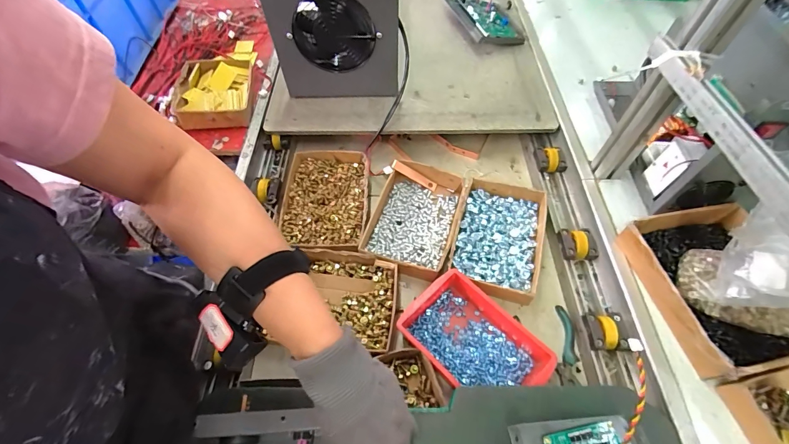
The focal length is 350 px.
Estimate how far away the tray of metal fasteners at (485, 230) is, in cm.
63.1
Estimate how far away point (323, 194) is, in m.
0.655
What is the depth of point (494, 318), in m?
0.501
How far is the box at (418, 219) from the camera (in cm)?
65.9
